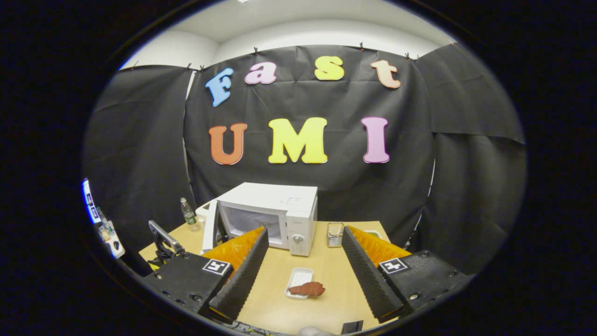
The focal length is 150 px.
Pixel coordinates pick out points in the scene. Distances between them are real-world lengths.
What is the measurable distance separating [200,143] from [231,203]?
771 mm

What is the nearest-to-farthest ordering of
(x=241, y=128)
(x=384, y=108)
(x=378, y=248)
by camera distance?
1. (x=378, y=248)
2. (x=384, y=108)
3. (x=241, y=128)

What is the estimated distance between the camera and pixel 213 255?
0.08 meters

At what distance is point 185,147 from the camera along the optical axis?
1.01 meters

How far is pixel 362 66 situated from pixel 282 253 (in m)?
1.32

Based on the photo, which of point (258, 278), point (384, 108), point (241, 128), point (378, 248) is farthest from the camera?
point (241, 128)

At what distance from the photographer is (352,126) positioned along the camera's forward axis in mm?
808

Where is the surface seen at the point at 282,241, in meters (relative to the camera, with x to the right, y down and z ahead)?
(-0.073, 0.314, 0.529)

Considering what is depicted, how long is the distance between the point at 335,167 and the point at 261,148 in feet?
1.53

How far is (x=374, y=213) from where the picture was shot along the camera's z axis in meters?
0.86

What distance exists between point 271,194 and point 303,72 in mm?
900

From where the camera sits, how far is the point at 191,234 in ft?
1.85

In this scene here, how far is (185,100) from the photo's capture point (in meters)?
0.92

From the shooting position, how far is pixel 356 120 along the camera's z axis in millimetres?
796

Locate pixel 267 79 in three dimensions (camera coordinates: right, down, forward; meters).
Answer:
(-0.223, -0.697, 0.798)

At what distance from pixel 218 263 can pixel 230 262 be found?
0.01 meters

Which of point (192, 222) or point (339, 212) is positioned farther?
point (339, 212)

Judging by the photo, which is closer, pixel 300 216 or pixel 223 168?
pixel 300 216

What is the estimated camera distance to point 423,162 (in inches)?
28.31

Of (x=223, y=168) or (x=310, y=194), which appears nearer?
(x=310, y=194)

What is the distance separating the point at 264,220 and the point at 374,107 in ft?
3.17

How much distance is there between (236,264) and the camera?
7.5 centimetres

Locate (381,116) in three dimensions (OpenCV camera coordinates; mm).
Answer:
(489, -373, 746)
